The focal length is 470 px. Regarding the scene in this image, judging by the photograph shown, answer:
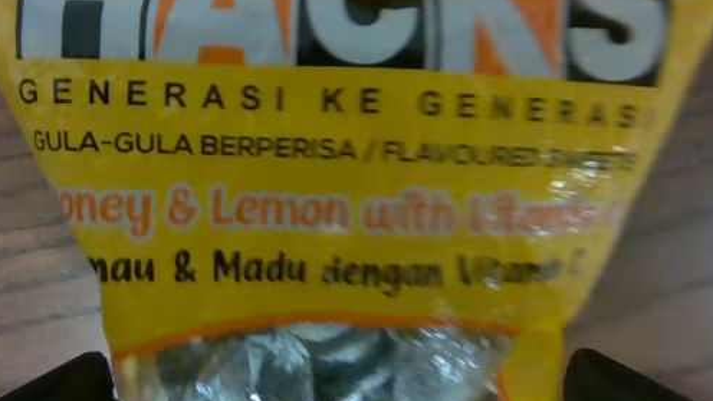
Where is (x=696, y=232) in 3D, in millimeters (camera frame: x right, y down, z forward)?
(76, 7, 107)

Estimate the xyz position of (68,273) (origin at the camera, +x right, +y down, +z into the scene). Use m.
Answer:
(-0.064, 0.016, 0.099)

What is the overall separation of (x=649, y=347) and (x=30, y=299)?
14.7 cm

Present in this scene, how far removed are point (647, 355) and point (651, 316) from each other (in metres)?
0.011

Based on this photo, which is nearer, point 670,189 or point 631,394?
point 631,394

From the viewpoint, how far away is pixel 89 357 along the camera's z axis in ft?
0.286

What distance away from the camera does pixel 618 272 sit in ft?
0.357

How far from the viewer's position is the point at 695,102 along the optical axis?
0.097m

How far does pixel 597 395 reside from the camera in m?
0.083

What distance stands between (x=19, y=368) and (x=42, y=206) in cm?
4.4

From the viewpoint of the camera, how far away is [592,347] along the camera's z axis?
11.5 centimetres

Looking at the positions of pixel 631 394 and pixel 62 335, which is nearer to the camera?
pixel 631 394

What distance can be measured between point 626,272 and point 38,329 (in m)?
0.137

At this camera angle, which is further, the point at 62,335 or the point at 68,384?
the point at 62,335

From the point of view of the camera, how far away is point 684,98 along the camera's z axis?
97mm

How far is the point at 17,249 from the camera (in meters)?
0.096

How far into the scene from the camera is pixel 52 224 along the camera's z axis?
0.312 ft
